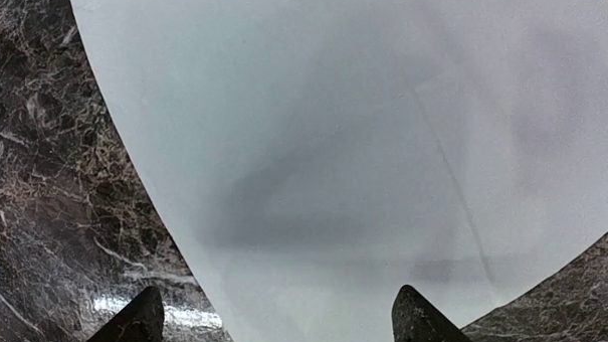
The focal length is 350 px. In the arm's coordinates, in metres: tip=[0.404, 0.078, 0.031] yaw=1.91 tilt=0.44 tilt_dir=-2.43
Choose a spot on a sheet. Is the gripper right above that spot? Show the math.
Sheet: at (354, 80)
Spot straight below the gripper: (286, 280)
Gap right in the image ~ 0.021 m
Gap up in the image ~ 0.067 m
Image right, in the arm's axes = (cos(yaw), sin(yaw)) = (cos(1.91), sin(1.91)) = (-0.333, 0.943)
Image up, in the arm's axes = (-sin(yaw), cos(yaw)) = (-0.943, -0.333)
Move = gap right * image right + gap up * image up = 0.021 * (-0.333, 0.943) + 0.067 * (-0.943, -0.333) = (-0.070, -0.003) m
New position = tip + move = (0.404, 0.078) + (-0.070, -0.003) = (0.334, 0.075) m
Length of the move = sqrt((-0.070)**2 + (-0.003)**2) = 0.070 m
Lined up (within 0.02 m)? 0.070 >= 0.02, so no
